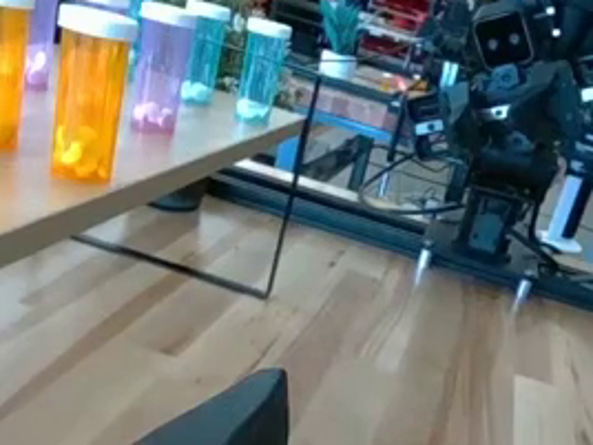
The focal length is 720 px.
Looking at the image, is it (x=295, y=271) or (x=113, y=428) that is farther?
(x=295, y=271)

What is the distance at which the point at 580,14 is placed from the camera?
0.610m

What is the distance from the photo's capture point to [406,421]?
0.444 metres

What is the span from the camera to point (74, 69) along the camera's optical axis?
275 millimetres

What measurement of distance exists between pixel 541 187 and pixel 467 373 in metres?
0.255

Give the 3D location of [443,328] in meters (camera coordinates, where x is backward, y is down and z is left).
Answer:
(-0.593, 0.090, -0.125)

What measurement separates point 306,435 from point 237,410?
33.9 centimetres

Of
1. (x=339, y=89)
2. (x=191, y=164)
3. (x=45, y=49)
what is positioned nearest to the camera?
(x=191, y=164)

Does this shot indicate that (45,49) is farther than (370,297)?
No

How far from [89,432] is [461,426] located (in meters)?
0.224

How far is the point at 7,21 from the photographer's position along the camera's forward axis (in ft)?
0.943

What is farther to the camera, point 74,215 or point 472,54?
point 472,54

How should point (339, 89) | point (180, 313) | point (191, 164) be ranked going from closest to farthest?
point (191, 164), point (180, 313), point (339, 89)

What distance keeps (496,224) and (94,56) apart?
531mm

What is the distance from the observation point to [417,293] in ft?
2.164

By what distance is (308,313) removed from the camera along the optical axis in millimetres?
569

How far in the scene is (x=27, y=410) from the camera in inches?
15.36

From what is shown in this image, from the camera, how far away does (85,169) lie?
11.42 inches

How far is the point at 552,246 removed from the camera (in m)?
0.751

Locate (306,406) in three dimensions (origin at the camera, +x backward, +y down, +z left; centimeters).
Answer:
(-44.1, 11.4, -0.7)

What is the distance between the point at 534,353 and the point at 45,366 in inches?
14.72

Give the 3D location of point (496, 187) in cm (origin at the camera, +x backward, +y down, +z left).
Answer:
(-71.4, -3.6, -20.4)

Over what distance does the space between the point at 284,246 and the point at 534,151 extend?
257 millimetres
